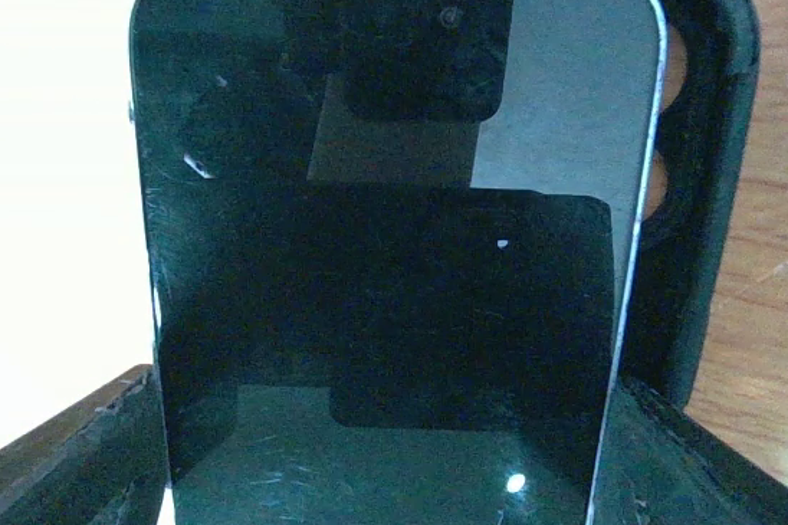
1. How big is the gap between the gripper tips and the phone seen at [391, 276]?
2.6 cm
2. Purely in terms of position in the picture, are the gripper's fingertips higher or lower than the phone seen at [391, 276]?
lower
